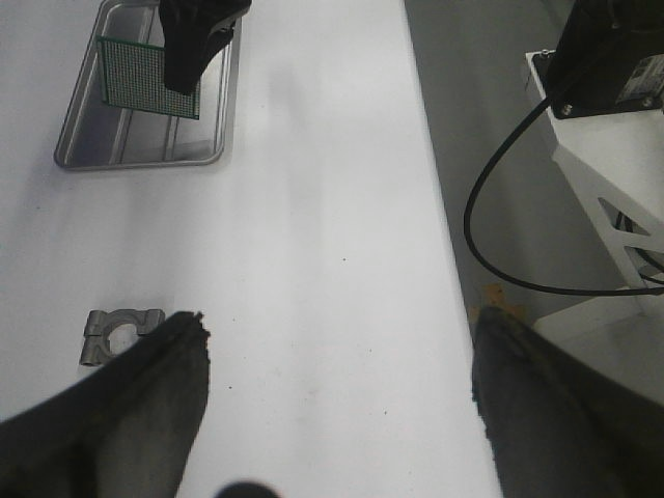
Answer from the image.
distance from camera to pixel (386, 27): 0.533 meters
depth reading for pixel (144, 92): 0.424 meters
distant one of pixel (478, 42), pixel (44, 379): pixel (478, 42)
depth offset pixel (208, 75) relative to pixel (343, 255): 0.109 meters
pixel (277, 133) depth (from camera): 0.462 meters
